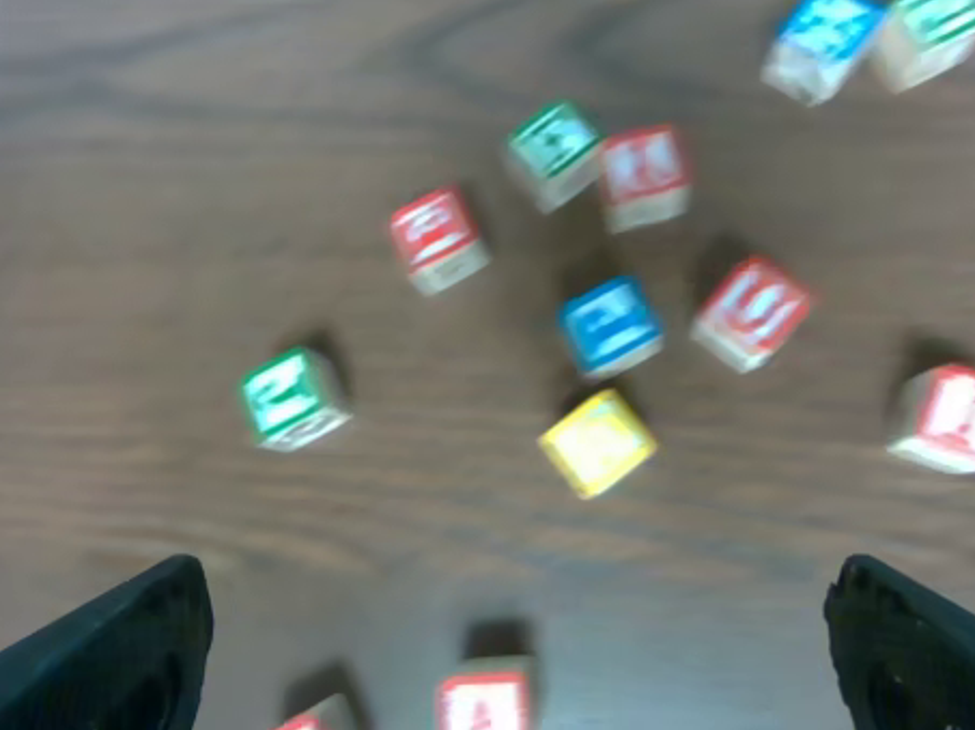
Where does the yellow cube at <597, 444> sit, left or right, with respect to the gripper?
right
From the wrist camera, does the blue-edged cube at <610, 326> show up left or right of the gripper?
right
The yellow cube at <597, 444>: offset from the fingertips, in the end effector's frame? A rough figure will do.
1 in to the right; 3 in down; 6 in forward
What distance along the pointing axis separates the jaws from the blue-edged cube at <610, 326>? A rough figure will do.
7 in
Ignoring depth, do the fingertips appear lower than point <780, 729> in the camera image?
no
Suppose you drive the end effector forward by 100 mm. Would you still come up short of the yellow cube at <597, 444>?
yes
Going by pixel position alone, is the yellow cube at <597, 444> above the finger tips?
yes
